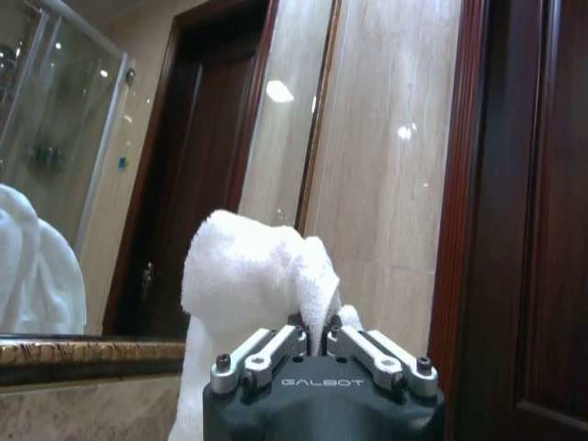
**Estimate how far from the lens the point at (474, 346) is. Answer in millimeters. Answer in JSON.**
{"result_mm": 705}

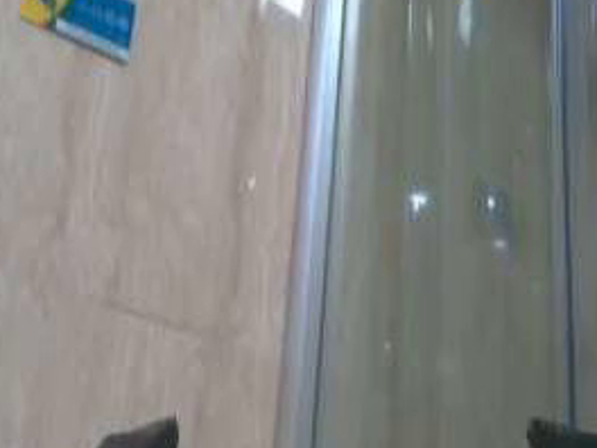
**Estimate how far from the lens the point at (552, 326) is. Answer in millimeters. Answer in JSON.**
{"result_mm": 535}

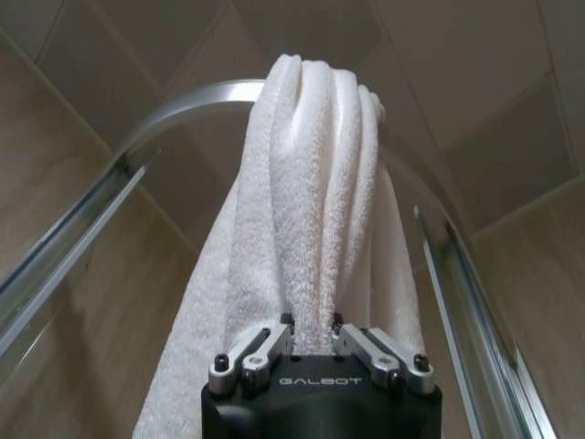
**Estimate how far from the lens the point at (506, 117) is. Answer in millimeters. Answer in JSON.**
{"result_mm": 832}

